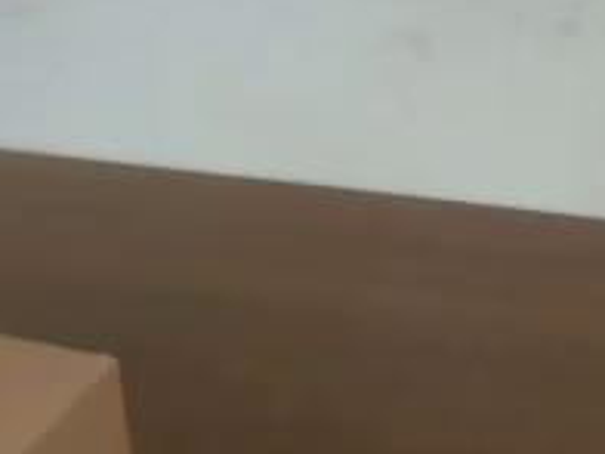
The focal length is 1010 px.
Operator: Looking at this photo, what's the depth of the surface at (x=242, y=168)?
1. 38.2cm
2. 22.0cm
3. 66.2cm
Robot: 3
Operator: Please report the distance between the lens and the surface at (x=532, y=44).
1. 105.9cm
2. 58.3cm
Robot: 2
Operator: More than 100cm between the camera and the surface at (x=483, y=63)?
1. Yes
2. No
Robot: 2
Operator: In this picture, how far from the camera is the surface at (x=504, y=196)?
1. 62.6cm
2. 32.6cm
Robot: 1
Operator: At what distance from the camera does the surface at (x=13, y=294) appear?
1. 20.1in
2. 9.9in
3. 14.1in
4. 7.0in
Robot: 1
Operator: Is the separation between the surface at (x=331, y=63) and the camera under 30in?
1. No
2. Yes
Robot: 2
